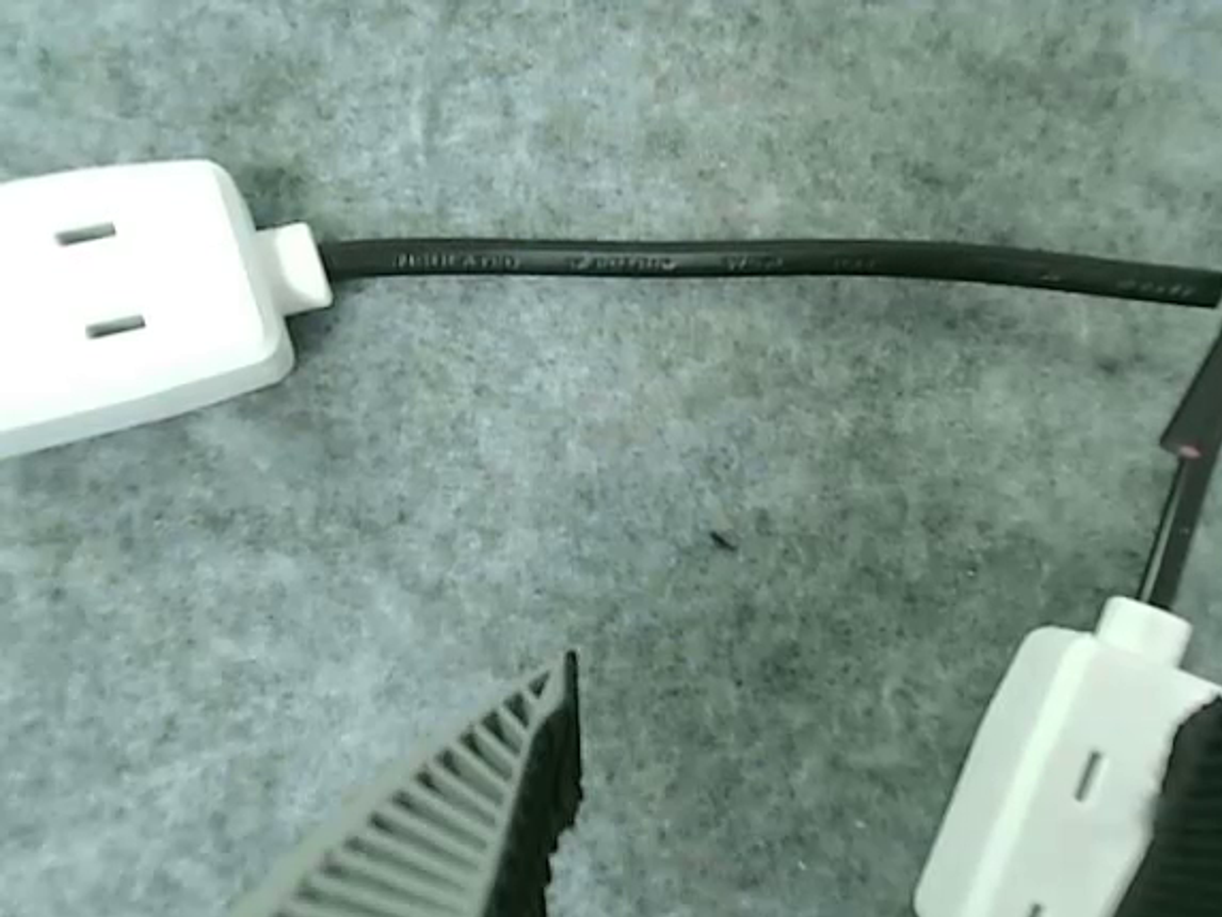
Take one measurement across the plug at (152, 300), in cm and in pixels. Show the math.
Actual size ≈ 3.2 cm
Edge pixels: (129, 165), (173, 415)
Apparent size = √((173 − 129)² + (415 − 165)²) = 254 px
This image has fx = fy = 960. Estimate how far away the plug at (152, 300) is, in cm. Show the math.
Depth = focal length × actual size ÷ apparent size = 960 × 3.2 ÷ 254 = 12.1 cm
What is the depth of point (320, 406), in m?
0.142
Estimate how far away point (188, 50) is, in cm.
14.2
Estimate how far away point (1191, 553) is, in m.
0.155
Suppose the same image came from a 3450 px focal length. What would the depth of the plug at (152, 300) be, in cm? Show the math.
Depth = focal length × actual size ÷ apparent size = 3450 × 3.2 ÷ 254 = 43.5 cm
